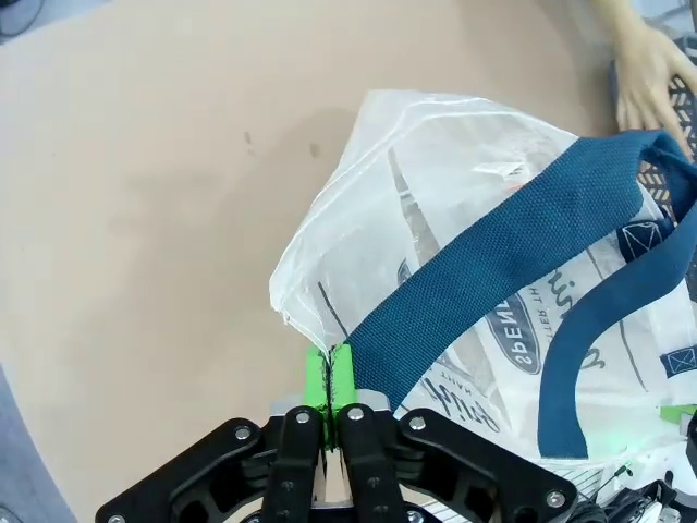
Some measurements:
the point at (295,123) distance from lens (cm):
32.7
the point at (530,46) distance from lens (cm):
35.6
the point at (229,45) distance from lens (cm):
30.5
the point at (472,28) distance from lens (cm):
34.2
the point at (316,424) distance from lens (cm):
10.3
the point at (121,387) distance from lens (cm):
32.9
